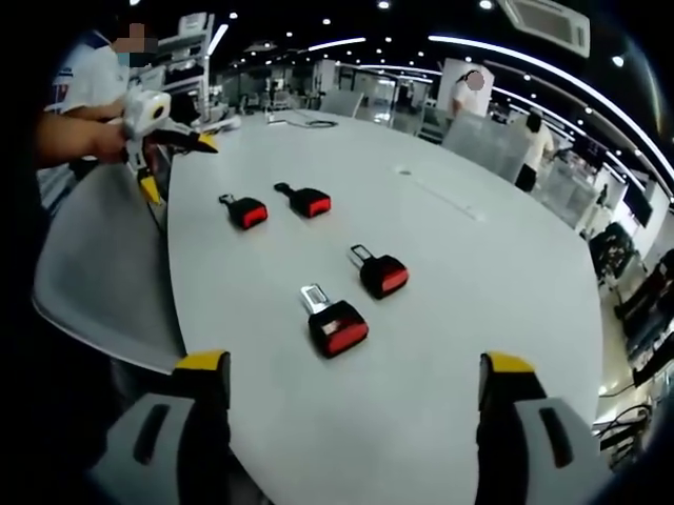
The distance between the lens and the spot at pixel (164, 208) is 39.0 centimetres.
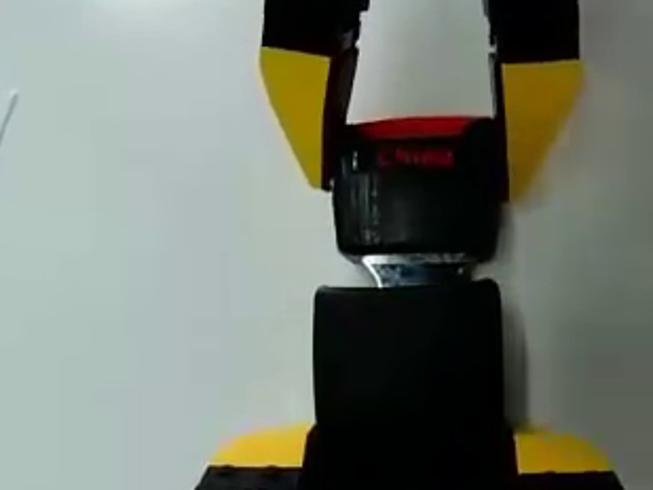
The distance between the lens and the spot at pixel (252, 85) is 19.1 centimetres.
